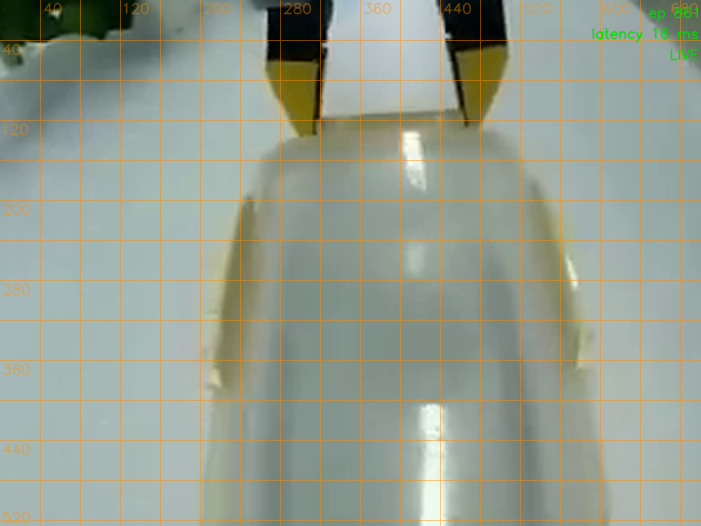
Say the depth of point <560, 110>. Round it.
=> The camera sees point <560, 110> at a depth of 0.33 m.
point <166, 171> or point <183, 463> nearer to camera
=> Between point <166, 171> and point <183, 463>, the one more in the foreground is point <183, 463>.
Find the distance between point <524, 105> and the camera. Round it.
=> Looking through the camera, point <524, 105> is about 0.33 m away.
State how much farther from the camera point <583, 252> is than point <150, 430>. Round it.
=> The difference in camera distance, point <583, 252> minus point <150, 430>, is 0.03 m.
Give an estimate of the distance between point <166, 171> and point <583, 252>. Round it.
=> The actual distance between point <166, 171> and point <583, 252> is close to 0.27 m.
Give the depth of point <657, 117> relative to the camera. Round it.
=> Point <657, 117> has a depth from the camera of 0.32 m.
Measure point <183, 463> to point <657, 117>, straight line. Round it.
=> The distance from point <183, 463> to point <657, 117> is 0.39 m.
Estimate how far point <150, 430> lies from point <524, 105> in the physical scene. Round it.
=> The straight-line distance between point <524, 105> and point <150, 430> is 0.31 m.
